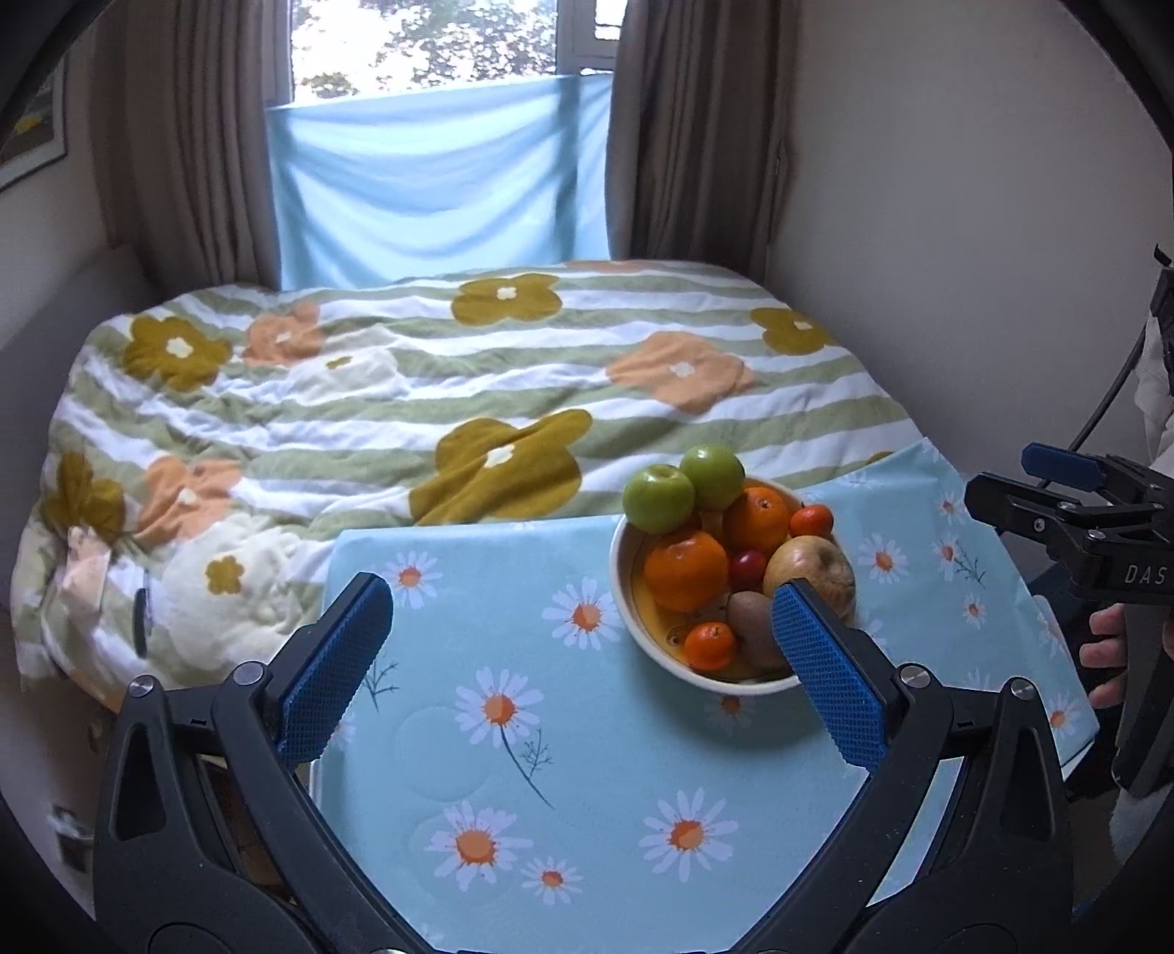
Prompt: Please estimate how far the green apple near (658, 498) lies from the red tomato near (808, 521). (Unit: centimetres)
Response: 12.9 centimetres

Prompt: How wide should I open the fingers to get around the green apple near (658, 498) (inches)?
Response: 2.0 inches

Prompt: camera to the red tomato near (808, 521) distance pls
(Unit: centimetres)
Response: 32.6 centimetres

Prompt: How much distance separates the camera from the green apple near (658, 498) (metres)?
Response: 0.318 metres

